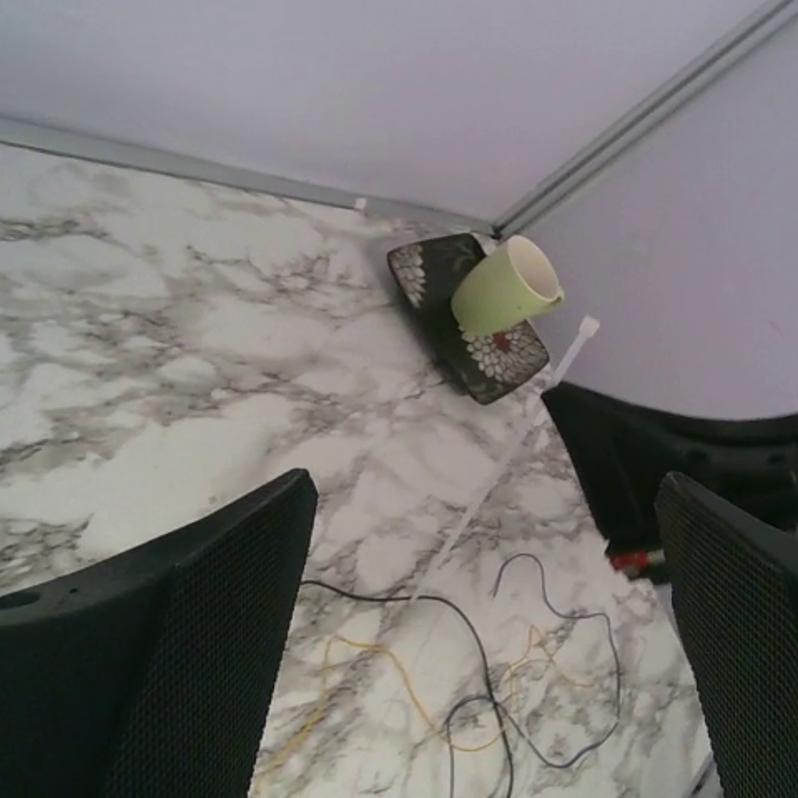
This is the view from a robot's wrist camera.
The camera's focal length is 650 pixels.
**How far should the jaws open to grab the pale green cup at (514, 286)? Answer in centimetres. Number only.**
7.5

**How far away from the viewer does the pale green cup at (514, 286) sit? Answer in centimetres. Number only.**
68.0

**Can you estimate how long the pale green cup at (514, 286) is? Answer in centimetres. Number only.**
12.1

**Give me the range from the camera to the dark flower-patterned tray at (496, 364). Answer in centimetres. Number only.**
75.9

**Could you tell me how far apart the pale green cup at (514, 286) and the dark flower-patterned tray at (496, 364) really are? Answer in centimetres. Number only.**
11.2

